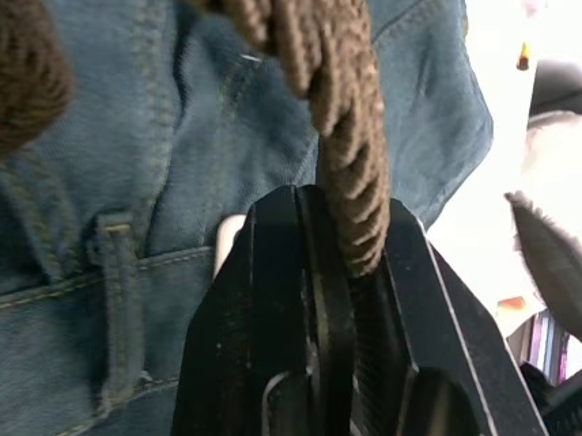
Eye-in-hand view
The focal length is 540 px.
The point at column 120, row 382 is at a depth of 16cm.
The point at column 169, row 19 is at a depth of 16cm.
The point at column 521, row 44 is at a depth of 55cm.
The braided belt at column 344, row 154 is at a depth of 6cm.
The point at column 155, row 34 is at a depth of 16cm.
The point at column 14, row 109 is at a depth of 11cm.
The point at column 191, row 234 appears at a camera distance of 17cm.
